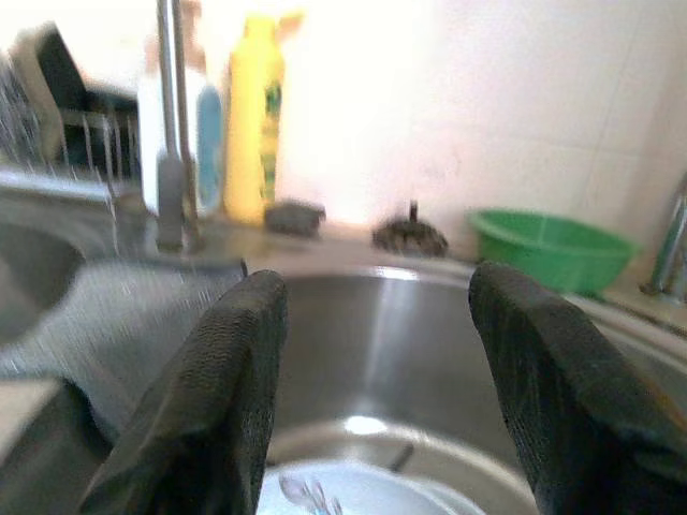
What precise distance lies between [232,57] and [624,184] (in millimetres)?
416

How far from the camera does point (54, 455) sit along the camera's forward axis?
0.183m

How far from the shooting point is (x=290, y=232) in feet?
1.412

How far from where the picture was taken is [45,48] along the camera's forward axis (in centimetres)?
36.4

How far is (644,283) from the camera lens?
1.326 feet

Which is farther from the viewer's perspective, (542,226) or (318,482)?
(542,226)

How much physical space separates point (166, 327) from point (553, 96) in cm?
41.4

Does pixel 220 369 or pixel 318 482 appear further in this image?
pixel 318 482

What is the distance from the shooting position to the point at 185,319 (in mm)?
278

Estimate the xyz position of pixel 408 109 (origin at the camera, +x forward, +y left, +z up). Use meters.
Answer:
(0.441, -0.065, 0.145)

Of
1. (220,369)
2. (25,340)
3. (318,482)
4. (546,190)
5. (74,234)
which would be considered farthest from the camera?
(546,190)

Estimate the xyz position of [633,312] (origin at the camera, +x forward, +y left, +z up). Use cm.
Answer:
(36.0, -24.0, -5.0)

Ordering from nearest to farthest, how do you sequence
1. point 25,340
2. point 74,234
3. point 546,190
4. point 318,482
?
point 25,340, point 318,482, point 74,234, point 546,190

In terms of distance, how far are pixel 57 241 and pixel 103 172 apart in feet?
0.260

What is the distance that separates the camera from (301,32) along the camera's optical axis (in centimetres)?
42.0

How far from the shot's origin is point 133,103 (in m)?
0.417

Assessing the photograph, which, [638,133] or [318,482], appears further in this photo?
[638,133]

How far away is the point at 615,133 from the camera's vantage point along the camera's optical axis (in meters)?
0.443

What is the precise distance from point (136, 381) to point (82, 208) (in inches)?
9.63

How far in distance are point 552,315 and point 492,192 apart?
0.420 m

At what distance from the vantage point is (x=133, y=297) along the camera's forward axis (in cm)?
27.1

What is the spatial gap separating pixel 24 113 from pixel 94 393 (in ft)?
0.998

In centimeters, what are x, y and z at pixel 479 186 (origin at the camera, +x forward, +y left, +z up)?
(46.3, -14.3, 7.1)
